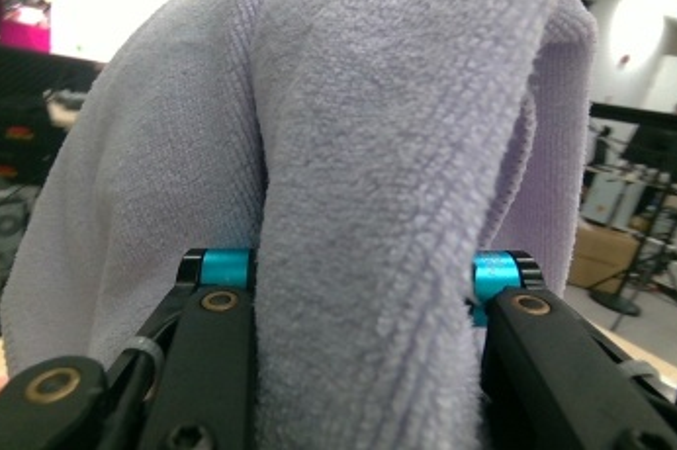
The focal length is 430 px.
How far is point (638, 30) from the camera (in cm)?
376.5
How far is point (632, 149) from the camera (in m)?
3.193
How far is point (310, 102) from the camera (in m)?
0.075
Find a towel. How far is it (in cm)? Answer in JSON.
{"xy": [331, 122], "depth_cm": 7.2}
